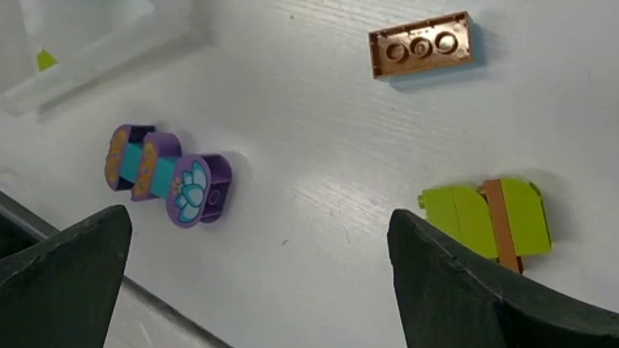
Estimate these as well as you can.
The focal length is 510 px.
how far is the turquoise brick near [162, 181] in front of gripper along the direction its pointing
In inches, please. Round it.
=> 7
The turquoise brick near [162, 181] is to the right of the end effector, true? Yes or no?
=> no
